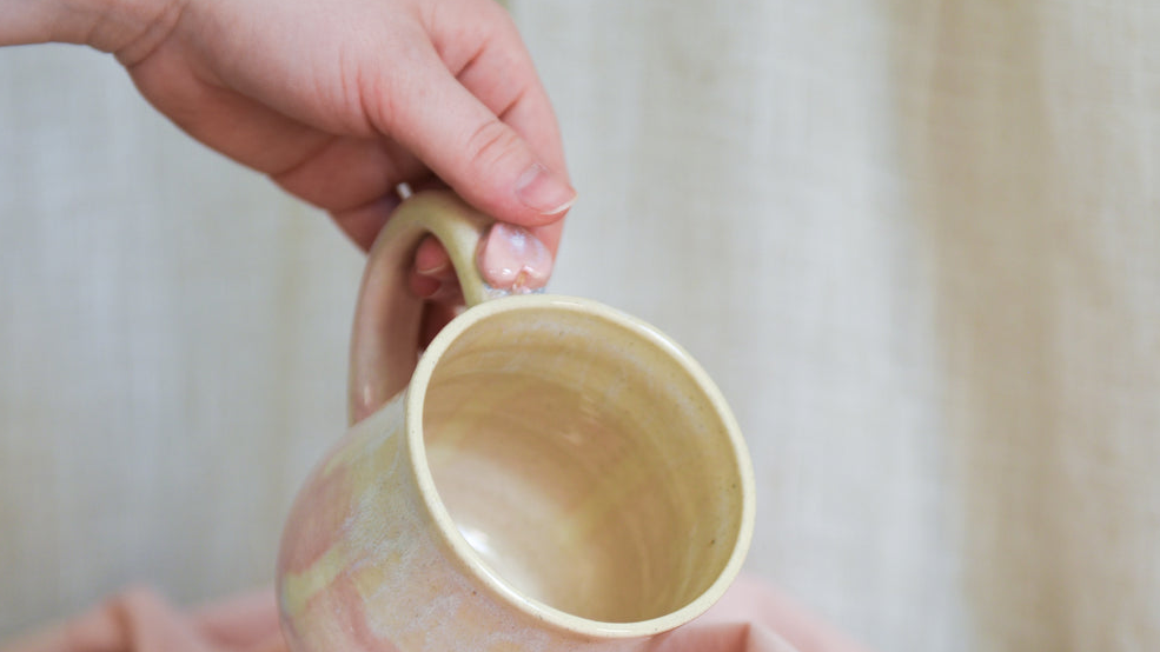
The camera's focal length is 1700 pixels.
- grip width for the mug rim seen at <468, 549>: 77 millimeters
- the mug interior seen at <585, 459> est. width: 86 millimeters
- the mug interior seen at <585, 459>-the mug rim seen at <468, 549> closer to camera: the mug rim
- the mug handle seen at <398, 304> depth estimate: 407 millimeters
